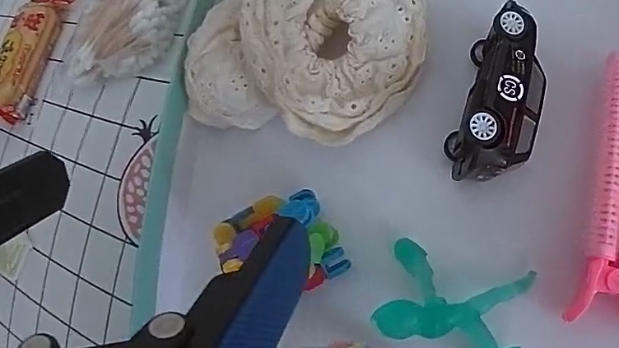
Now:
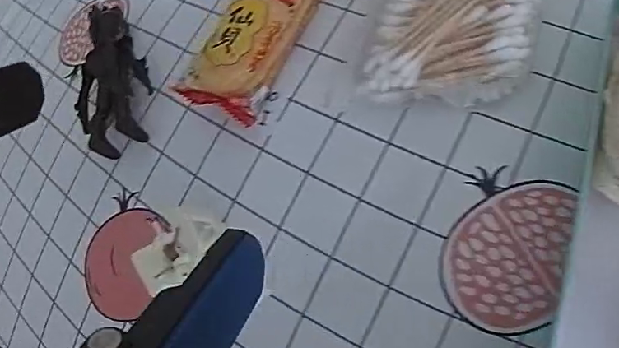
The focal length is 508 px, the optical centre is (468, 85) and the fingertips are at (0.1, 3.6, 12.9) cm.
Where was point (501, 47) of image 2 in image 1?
[138, 20]
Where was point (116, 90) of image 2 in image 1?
out of view
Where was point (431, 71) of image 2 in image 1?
[106, 52]
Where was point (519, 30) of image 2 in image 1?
[153, 4]
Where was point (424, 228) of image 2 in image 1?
[109, 175]
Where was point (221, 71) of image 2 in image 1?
out of view
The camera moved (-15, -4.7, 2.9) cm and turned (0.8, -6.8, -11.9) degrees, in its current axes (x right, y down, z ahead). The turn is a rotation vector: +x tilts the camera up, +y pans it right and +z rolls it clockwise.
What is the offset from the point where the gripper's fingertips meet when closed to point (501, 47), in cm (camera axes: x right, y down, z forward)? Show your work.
Same point in image 1: (138, 20)
Lens distortion: too large to triangulate
Estimated depth ≈ 21.6 cm
Right of the camera = (x − centre x) × depth / focal length = (501 − 468) × 21.6 / 508 = 1.4 cm
Down from the camera = (y − centre y) × depth / focal length = (47 − 85) × 21.6 / 508 = -1.6 cm
From the fingertips = (right, down, depth) − fingertips = (1.4, -1.6, 21.6) − (0.1, 3.6, 12.9) = (1.3, -5.2, 8.7) cm
Between the fingers? no
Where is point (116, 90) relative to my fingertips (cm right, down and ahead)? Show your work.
Same point in image 1: out of view, so can't triangulate
Estimated depth ≈ 23.4 cm
Right of the camera ≈ -19.7 cm
Down from the camera ≈ 0.3 cm
From the fingertips = (right, down, depth) − fingertips = (-19.7, 0.3, 23.4) − (0.1, 3.6, 12.9) = (-19.8, -3.3, 10.5) cm
Between the fingers? no
